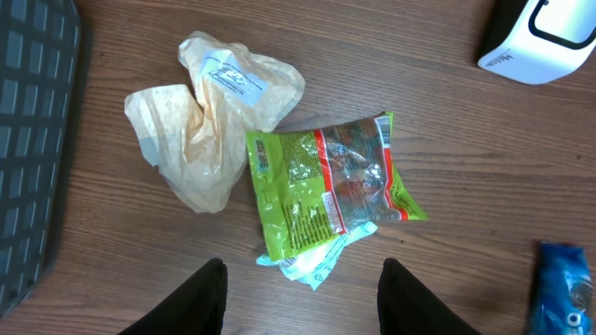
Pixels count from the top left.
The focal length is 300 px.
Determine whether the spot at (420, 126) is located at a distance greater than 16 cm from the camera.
yes
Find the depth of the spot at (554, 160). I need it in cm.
38.7 cm
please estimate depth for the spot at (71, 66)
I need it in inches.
12.2 in
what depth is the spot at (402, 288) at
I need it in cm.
7.4 cm
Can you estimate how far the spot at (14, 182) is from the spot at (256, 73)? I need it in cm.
23.8 cm
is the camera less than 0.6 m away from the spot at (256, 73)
yes
